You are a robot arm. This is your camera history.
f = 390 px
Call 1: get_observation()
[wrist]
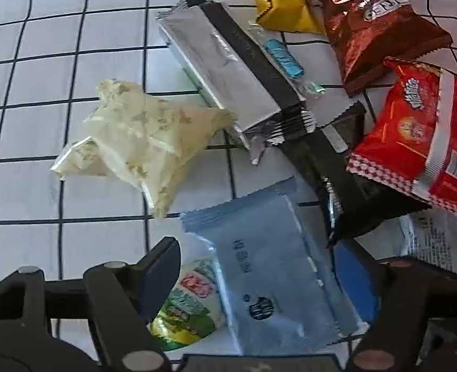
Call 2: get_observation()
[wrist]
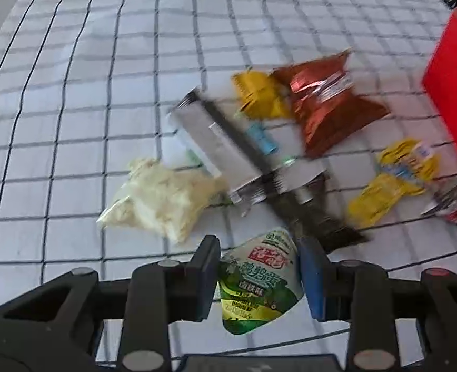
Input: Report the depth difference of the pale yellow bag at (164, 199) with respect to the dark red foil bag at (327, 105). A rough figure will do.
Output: -3 inches
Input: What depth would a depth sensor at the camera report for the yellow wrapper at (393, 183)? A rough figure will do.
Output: 12 inches
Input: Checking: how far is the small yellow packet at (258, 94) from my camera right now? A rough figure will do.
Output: 14 inches
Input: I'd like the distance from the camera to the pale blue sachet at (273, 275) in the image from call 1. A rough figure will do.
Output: 7 inches
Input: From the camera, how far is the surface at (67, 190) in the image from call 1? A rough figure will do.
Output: 8 inches
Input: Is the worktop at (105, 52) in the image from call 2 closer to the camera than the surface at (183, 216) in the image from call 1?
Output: no
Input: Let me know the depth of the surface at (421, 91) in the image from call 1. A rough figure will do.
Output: 8 inches
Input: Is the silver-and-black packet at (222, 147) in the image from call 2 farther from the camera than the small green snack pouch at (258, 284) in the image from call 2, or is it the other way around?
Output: the silver-and-black packet
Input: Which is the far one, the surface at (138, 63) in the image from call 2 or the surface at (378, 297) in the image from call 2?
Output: the surface at (138, 63) in the image from call 2
